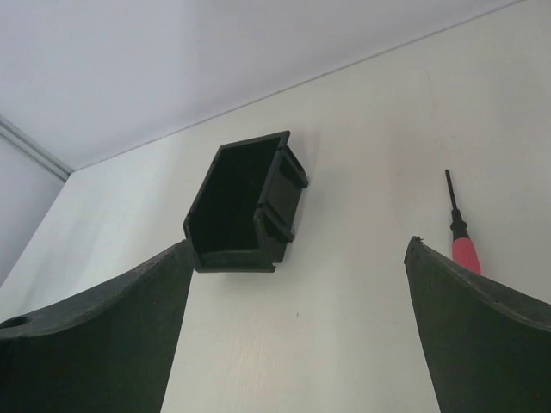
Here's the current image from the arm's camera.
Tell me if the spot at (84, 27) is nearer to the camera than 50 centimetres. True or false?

False.

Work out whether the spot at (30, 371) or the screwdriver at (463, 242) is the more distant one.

The screwdriver at (463, 242).

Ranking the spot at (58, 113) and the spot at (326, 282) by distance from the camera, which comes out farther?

The spot at (58, 113).

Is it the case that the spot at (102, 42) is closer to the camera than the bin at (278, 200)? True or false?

False.

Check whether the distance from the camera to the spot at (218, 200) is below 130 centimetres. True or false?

True.

